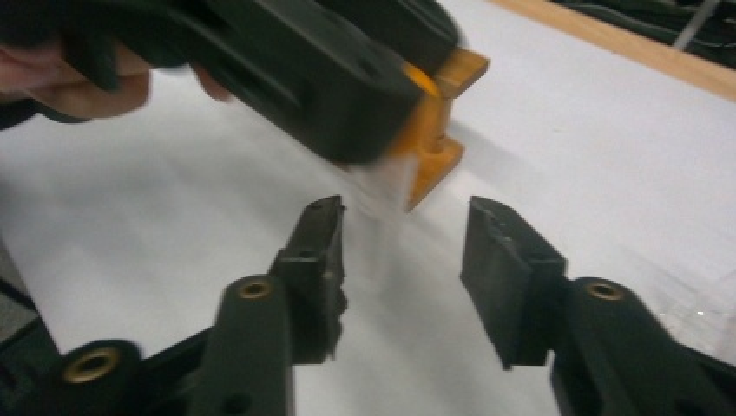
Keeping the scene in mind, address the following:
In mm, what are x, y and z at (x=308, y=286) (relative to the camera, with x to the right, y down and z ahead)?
(-12, 16, 76)

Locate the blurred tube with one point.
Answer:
[387, 184]

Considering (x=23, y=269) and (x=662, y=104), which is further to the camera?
(x=662, y=104)

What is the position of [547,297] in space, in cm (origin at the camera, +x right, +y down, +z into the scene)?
(3.6, 1.8, 7.5)

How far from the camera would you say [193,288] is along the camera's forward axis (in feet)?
0.73

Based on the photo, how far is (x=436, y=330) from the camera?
0.691ft

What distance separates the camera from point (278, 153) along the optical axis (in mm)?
290

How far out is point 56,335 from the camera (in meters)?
0.20

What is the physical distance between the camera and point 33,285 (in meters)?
0.22

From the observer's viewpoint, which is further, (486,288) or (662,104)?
(662,104)

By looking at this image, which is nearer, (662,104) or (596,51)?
(662,104)

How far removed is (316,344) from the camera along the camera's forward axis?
0.262ft

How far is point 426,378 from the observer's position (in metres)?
0.20

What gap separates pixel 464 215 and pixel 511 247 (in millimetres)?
181

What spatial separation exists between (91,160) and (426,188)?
252mm

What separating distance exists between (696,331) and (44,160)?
0.45 m

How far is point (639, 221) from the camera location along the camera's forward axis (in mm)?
256

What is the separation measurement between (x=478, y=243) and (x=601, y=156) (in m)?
0.25
